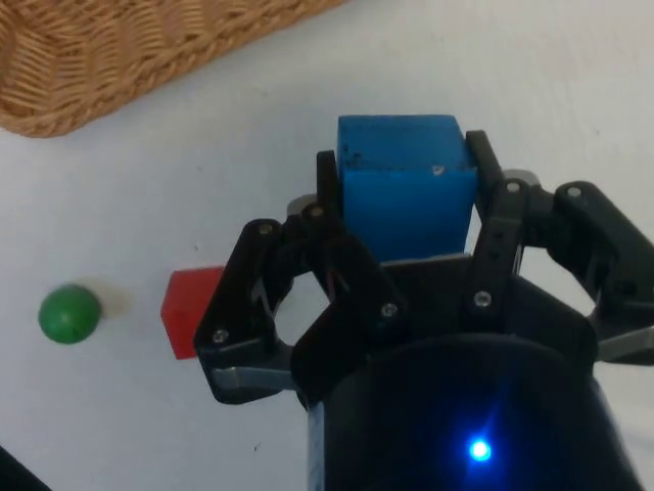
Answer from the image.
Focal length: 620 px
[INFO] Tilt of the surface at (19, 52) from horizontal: 60 degrees
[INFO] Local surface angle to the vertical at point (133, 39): 25 degrees
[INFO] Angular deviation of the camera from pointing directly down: 36 degrees
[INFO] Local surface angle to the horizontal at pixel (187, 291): 89 degrees
